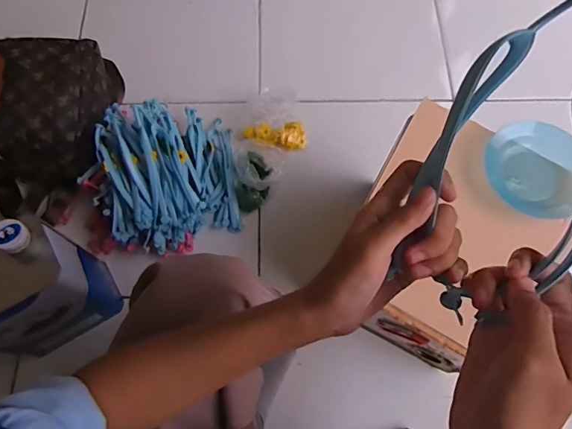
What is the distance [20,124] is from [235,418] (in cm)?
58.2

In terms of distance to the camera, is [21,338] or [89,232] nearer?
[21,338]

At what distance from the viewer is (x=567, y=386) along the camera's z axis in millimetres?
213

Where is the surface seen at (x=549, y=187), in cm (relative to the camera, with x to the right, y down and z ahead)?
(32.8, -3.4, 55.7)

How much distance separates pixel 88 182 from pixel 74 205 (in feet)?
0.18

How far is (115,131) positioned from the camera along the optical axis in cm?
68.4

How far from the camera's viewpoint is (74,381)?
0.30 metres

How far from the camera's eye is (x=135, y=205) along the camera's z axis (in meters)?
0.67

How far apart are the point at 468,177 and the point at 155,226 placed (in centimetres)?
46.5

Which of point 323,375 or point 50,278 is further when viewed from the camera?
point 323,375

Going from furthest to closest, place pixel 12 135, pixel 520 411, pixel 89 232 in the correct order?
1. pixel 89 232
2. pixel 12 135
3. pixel 520 411

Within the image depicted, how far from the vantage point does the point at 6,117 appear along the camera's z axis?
0.67m

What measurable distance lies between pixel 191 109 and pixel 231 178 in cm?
15.5

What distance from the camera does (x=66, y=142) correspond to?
70.0cm

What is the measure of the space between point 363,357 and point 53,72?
2.263 feet

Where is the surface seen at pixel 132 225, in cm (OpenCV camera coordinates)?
(-25.3, 1.8, 69.9)

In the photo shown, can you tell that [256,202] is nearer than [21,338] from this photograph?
No

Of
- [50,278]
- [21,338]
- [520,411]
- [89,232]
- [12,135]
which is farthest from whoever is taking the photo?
[89,232]

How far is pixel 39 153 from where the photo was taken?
0.69 m

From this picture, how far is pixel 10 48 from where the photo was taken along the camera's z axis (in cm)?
69.3

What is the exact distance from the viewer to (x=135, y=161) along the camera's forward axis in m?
0.69

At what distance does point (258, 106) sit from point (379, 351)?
48.3 cm

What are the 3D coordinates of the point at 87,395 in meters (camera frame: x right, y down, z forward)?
(-0.139, 0.127, 0.296)
